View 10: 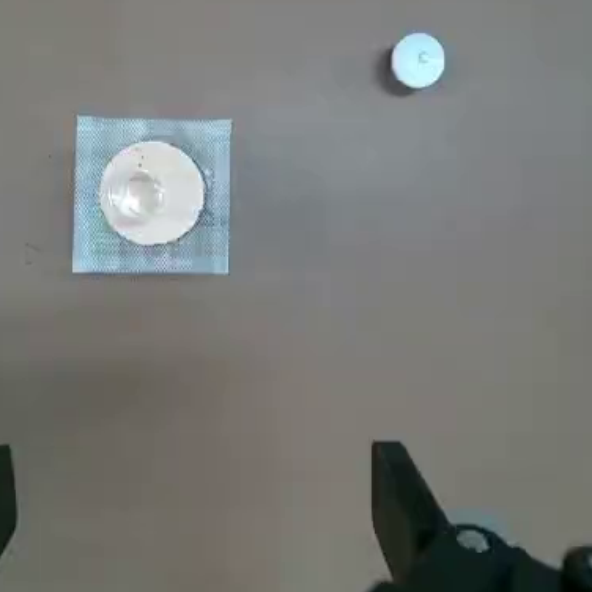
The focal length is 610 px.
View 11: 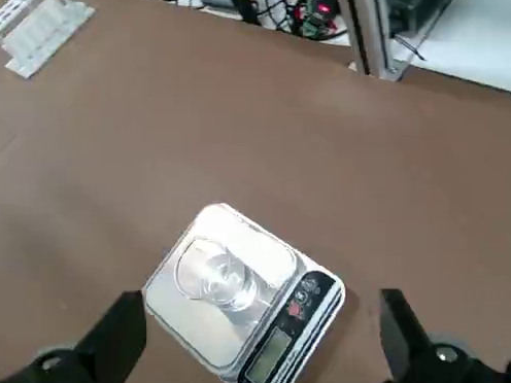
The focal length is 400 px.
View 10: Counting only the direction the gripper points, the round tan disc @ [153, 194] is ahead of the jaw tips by 34.0 cm.
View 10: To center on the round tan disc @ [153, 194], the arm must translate left.
